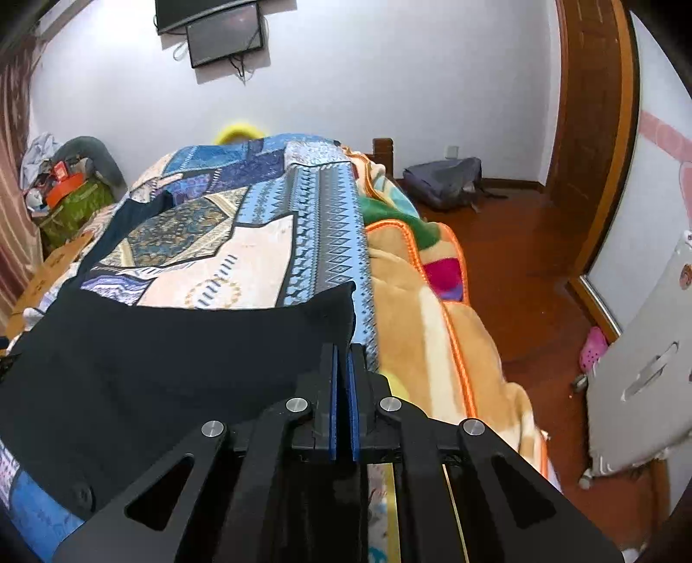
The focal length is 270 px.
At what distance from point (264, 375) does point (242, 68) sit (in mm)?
1490

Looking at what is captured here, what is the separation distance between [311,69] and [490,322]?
55.93 inches

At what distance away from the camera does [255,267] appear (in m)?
0.294

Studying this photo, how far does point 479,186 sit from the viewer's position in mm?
1356

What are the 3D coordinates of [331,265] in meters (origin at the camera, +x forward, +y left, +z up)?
(0.291, 0.005, 0.025)

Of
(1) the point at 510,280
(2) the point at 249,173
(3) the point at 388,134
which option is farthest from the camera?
(3) the point at 388,134

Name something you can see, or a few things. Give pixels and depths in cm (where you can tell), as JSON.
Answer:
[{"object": "orange-trimmed blanket", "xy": [433, 312], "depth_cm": 24.4}, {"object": "pants", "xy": [173, 360], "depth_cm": 17.1}, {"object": "white suitcase", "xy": [640, 355]}, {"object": "grey bag", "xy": [446, 182], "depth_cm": 122.2}]

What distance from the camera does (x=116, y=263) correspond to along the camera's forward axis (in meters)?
0.320

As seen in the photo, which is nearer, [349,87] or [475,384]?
[475,384]

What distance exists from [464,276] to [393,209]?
128 mm

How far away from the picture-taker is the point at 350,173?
410 mm

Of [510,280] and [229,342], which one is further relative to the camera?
[510,280]

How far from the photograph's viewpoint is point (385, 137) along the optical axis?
1328mm

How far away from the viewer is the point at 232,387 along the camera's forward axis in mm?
161

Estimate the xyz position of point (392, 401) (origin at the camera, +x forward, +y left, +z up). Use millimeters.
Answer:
(78, -18, -36)

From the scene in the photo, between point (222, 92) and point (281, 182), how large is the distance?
117.0cm

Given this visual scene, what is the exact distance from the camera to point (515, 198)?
4.742ft

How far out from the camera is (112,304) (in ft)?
0.649
